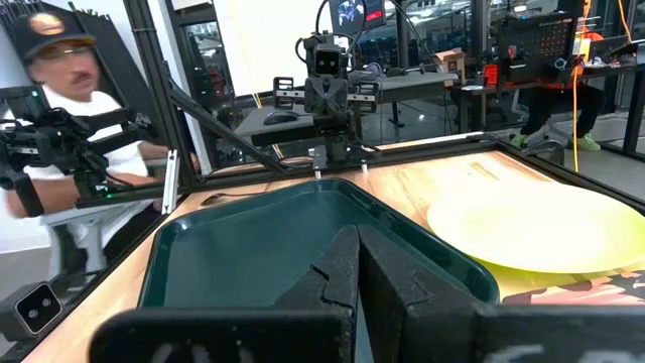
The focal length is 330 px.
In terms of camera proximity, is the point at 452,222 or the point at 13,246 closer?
the point at 452,222

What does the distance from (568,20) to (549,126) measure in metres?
1.541

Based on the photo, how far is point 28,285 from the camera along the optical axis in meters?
0.374

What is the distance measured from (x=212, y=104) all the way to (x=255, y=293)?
140.96 inches

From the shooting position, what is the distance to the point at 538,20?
6.579ft

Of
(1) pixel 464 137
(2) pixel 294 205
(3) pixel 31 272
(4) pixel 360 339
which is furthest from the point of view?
(3) pixel 31 272

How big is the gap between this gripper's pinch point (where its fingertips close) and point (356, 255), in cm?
2.9

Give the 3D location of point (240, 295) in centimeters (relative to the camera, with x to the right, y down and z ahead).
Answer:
(-10.6, 13.6, 38.7)

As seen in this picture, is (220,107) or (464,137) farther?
(220,107)

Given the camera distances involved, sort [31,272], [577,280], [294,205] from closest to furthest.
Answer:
1. [577,280]
2. [294,205]
3. [31,272]

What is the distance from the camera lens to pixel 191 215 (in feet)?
1.953

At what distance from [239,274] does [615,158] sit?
345.7 centimetres

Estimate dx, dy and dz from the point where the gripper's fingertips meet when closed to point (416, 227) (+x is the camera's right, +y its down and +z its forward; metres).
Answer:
(0.100, 0.041, 0.310)

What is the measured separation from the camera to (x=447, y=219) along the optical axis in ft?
1.600

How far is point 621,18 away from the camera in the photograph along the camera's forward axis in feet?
8.292

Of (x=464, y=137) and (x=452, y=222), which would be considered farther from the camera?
(x=464, y=137)

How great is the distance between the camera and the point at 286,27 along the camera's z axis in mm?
3046

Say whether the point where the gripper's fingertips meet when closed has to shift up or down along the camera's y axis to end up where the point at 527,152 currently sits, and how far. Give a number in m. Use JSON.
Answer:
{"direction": "up", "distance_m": 0.074}

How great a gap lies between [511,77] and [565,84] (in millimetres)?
403

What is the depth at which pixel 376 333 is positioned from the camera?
0.081 m

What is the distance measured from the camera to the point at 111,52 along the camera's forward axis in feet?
9.099

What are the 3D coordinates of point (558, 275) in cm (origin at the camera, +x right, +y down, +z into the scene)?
(24.2, 10.0, 34.3)

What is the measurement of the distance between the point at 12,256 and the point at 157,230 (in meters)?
2.808

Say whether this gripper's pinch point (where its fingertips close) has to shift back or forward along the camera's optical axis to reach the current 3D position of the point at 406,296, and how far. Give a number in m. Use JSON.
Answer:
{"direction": "back", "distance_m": 0.047}

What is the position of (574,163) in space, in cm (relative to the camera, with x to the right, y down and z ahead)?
(188.5, -13.1, 249.7)

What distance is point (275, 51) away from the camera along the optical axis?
311.2 centimetres

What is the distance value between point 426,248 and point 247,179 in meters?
0.491
